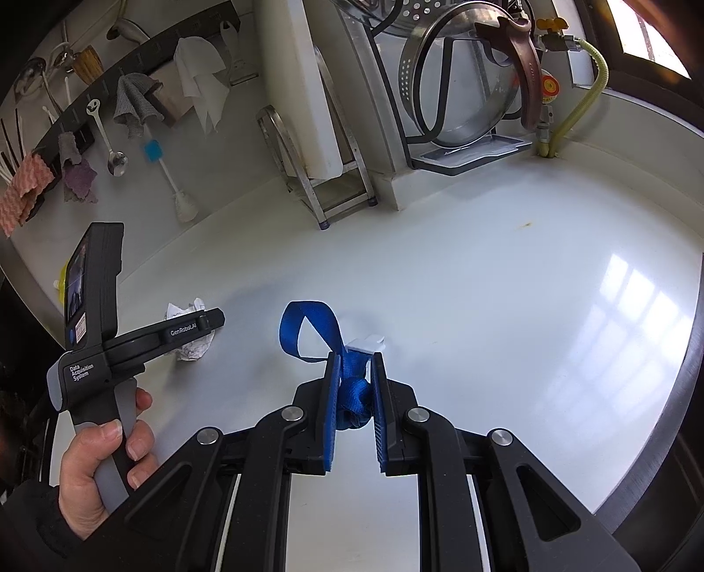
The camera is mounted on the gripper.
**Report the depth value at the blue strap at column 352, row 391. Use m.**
Approximately 0.103 m.

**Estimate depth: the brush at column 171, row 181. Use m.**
Approximately 0.382 m.

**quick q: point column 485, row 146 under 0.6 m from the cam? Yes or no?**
Yes.

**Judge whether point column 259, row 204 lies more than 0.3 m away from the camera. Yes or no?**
Yes.

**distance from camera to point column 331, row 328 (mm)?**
Approximately 148 mm.

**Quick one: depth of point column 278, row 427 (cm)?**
Approximately 6.9 cm.

